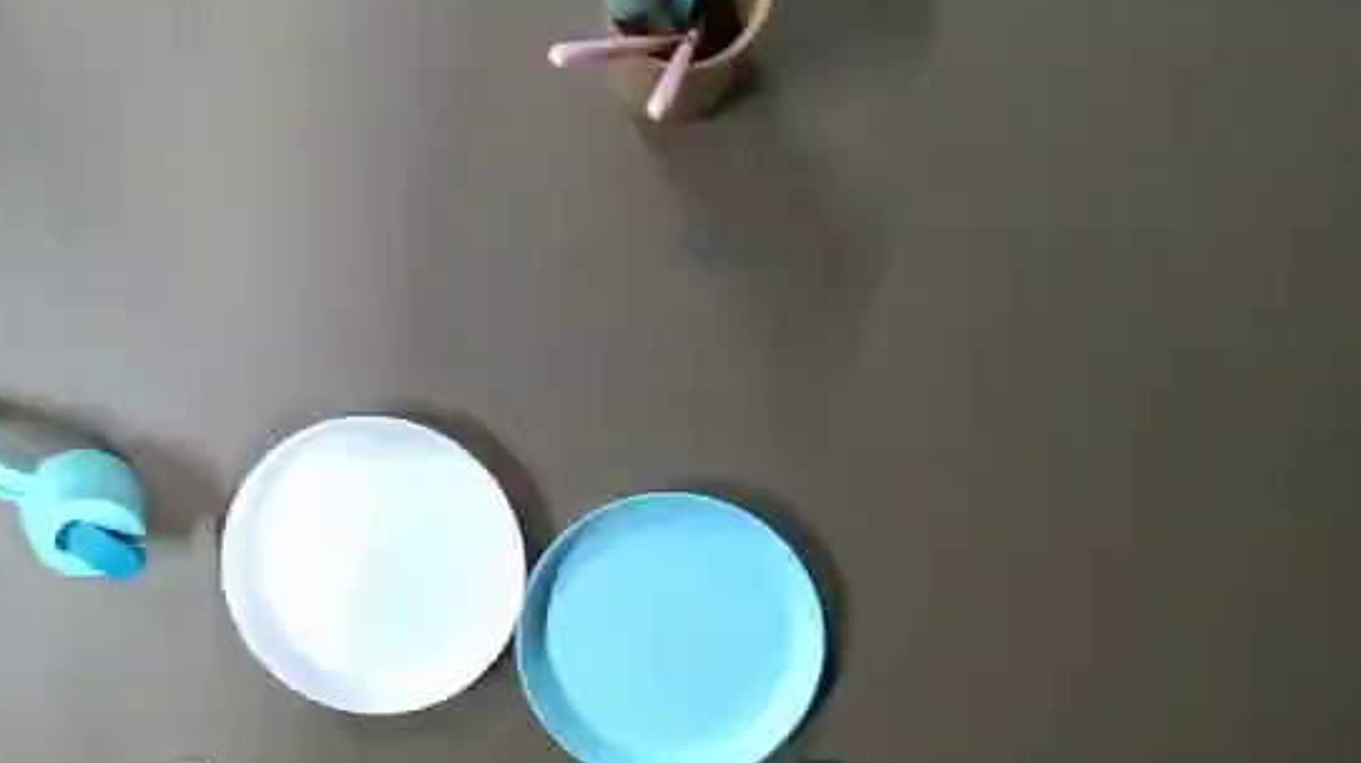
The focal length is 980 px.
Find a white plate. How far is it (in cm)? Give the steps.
Position in the image: (375, 565)
Endpoints: (222, 564), (523, 564)
Span in the image = 523 - 222 = 301 px
Real span ~ 18.5 cm
Depth = focal length * real span / span in the image = 980 * 18.5 / 301 = 60.2 cm
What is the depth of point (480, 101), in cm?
56.9
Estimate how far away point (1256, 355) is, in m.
0.561
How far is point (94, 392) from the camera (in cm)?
60.2
